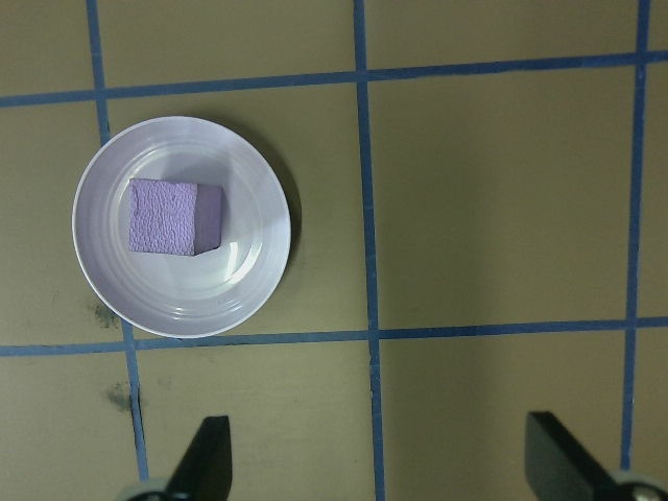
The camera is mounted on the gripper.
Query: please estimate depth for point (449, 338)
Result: 46 centimetres
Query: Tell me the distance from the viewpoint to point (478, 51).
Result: 42 centimetres
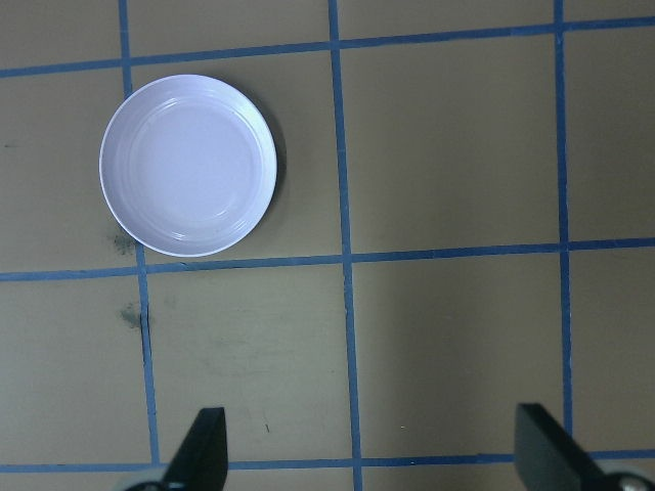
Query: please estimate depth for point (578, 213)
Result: 52 centimetres
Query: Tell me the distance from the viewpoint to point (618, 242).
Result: 52 centimetres
